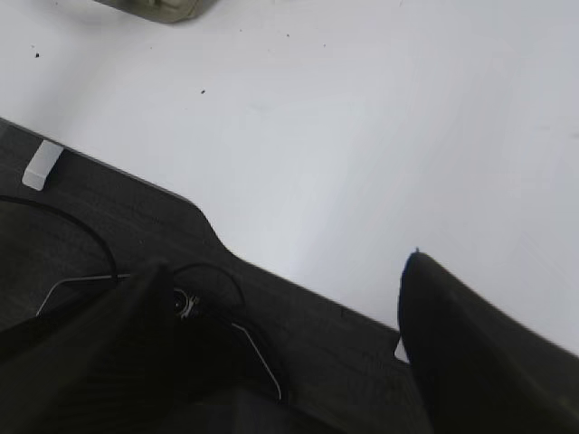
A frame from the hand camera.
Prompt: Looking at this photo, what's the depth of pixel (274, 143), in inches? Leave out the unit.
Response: 12.7

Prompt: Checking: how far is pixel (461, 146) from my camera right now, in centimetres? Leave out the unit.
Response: 31.3

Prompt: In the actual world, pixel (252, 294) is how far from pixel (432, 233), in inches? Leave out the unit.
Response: 30.2

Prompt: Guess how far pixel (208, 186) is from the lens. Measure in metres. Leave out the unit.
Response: 0.316

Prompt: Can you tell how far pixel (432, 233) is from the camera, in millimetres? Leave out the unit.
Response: 298

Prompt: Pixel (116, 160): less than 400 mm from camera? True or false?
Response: true

